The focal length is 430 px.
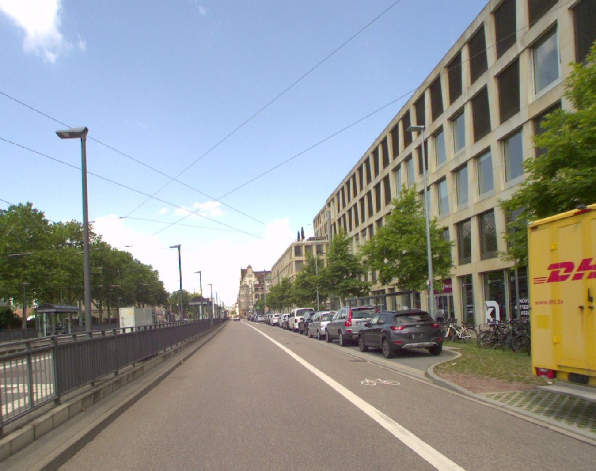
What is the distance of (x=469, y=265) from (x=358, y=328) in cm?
1491

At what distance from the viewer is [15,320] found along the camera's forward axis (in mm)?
63035

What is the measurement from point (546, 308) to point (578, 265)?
31.5 inches

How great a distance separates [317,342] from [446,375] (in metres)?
13.8

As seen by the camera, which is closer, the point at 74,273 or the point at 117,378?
the point at 117,378

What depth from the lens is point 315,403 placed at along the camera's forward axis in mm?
6532

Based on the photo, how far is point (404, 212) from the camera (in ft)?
80.0

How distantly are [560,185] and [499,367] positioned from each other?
14.7 ft

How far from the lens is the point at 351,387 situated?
8.24m

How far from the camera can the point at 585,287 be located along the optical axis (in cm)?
609

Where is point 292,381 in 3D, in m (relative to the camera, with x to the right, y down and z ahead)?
(-0.16, 3.10, 8.91)

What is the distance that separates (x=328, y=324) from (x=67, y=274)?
40048 millimetres

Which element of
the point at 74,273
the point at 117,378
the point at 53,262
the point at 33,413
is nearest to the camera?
the point at 33,413

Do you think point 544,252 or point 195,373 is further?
point 195,373

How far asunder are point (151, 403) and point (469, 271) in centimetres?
2758

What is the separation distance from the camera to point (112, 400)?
6016 mm

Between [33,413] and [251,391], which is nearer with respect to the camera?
[33,413]

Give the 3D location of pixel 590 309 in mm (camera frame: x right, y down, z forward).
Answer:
(3742, 990, 6017)

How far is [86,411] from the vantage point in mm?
5304

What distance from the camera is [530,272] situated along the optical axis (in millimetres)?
7067

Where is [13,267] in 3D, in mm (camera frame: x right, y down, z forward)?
(-33584, 3513, 46546)

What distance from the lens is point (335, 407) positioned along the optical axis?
6300 millimetres

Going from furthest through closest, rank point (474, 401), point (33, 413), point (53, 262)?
point (53, 262)
point (474, 401)
point (33, 413)
